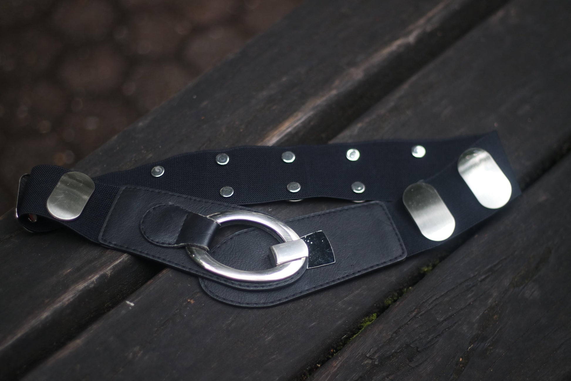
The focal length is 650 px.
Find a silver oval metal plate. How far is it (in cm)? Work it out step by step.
Pixel: (485, 178)
Endpoints: (465, 150), (504, 205)
Apparent size = √((504 - 465)² + (205 - 150)²) = 67 px
Actual size ≈ 4.9 cm
Depth = focal length · actual size / apparent size = 650 · 4.9 / 67 = 47.5 cm
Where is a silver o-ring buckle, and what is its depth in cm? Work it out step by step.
Pixel: (280, 251)
Endpoints: (187, 247), (307, 250)
Apparent size = √((307 - 187)² + (250 - 247)²) = 120 px
Actual size ≈ 8.1 cm
Depth = focal length · actual size / apparent size = 650 · 8.1 / 120 = 43.9 cm
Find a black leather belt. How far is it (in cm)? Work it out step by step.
Pixel: (263, 174)
Endpoints: (23, 225), (519, 191)
Apparent size = √((519 - 23)² + (225 - 191)²) = 497 px
Actual size ≈ 35.6 cm
Depth = focal length · actual size / apparent size = 650 · 35.6 / 497 = 46.6 cm
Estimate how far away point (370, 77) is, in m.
0.536
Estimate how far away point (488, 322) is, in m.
0.449
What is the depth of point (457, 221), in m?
0.473
